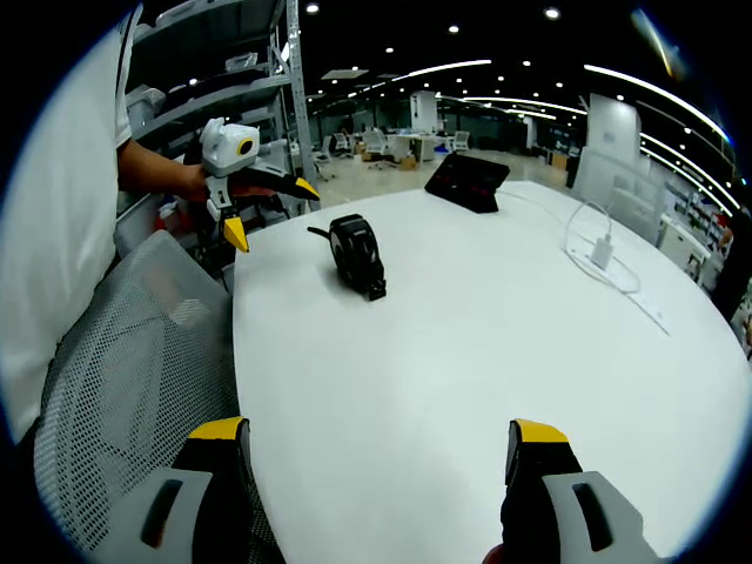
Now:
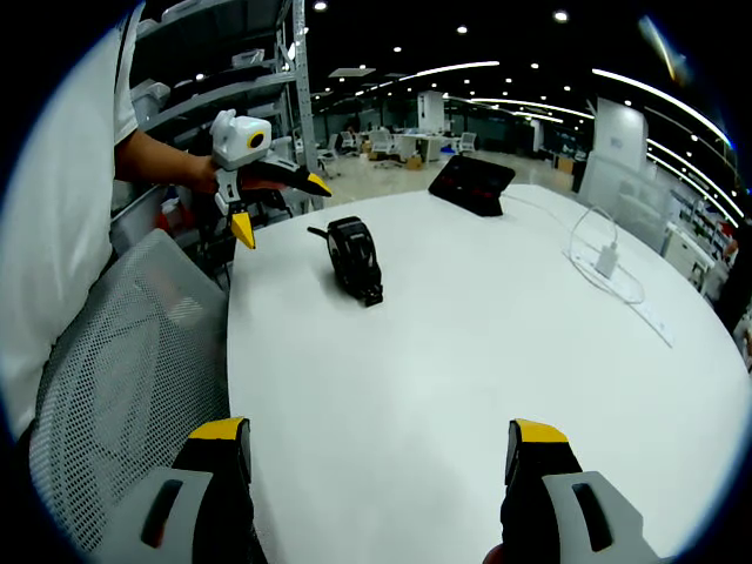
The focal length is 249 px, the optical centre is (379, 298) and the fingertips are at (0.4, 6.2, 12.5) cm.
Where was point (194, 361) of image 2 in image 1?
[198, 360]
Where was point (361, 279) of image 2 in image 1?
[364, 274]
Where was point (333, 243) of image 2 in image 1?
[336, 240]
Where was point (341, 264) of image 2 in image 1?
[344, 261]
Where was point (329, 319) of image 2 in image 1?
[332, 315]
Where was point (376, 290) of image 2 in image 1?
[379, 285]
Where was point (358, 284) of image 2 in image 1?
[362, 280]
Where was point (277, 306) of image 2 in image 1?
[280, 303]
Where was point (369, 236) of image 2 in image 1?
[371, 232]
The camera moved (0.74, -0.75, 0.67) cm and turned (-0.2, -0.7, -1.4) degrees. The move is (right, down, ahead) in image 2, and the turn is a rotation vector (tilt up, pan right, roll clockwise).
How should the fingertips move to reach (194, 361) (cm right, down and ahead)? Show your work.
Same point in image 1: (198, 360)
Lens distortion: too large to triangulate
Depth ≈ 22.9 cm
Right of the camera ≈ -21.9 cm
Down from the camera ≈ 7.5 cm
Offset = (right, down, depth) − fingertips = (-21.9, 7.5, 22.9) − (0.4, 6.2, 12.5) = (-22.3, 1.3, 10.4) cm
If I closed now, would that point be between the fingertips? no
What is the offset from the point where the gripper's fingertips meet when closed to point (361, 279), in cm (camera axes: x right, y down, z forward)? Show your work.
Same point in image 1: (364, 274)
Lens distortion: small
Without the rotation = (364, 274) rotated by (0.2, 0.7, 1.4) degrees = (368, 273)
Parallax in x = 368 − 361 = 7 px, too small to triangulate
Depth ≈ 29.7 cm
Right of the camera = (x − centre x) × depth ÷ focal length = (361 − 379) × 29.7 ÷ 249 = -2.1 cm
Down from the camera = (y − centre y) × depth ÷ focal length = (279 − 298) × 29.7 ÷ 249 = -2.3 cm
Offset = (right, down, depth) − fingertips = (-2.1, -2.3, 29.7) − (0.4, 6.2, 12.5) = (-2.5, -8.5, 17.2) cm
If I closed now, would that point be between the fingertips? no
